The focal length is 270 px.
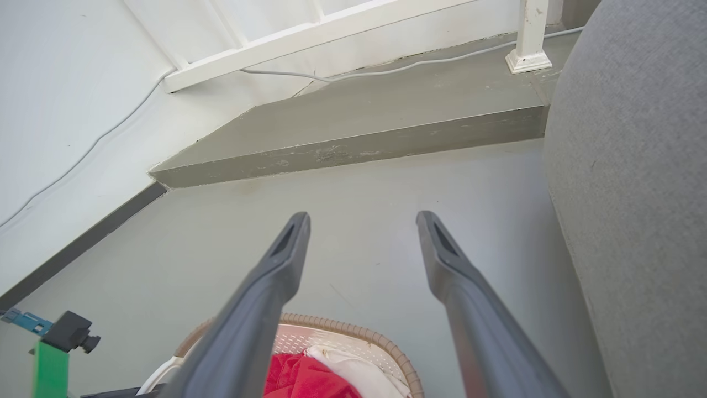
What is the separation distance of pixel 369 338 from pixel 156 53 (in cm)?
81.8

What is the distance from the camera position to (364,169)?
24.02 inches

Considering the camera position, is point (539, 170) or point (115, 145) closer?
point (539, 170)

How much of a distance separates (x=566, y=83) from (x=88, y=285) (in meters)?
1.052

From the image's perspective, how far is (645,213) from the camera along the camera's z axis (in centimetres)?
15.8

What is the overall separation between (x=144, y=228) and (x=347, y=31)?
2.465ft

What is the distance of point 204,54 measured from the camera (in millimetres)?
703

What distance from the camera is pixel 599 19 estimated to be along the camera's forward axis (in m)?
0.223

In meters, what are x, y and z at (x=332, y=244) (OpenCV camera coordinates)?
(-0.042, 0.088, 0.510)

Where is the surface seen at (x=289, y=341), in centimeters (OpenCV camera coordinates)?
(-8.0, 17.5, 32.8)

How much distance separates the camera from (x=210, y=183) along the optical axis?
78.2 cm

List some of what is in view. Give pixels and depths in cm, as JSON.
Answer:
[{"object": "raised concrete step", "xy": [359, 148], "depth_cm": 60.0}, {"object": "white railing", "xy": [331, 33], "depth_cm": 53.9}, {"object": "white wall", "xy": [67, 110], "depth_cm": 61.0}]

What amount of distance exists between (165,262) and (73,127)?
411 mm

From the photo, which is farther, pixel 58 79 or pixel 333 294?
pixel 58 79

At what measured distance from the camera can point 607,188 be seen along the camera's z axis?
0.195m

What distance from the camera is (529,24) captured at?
1.582ft

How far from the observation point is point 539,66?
1.713ft

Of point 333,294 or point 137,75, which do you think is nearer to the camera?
point 333,294
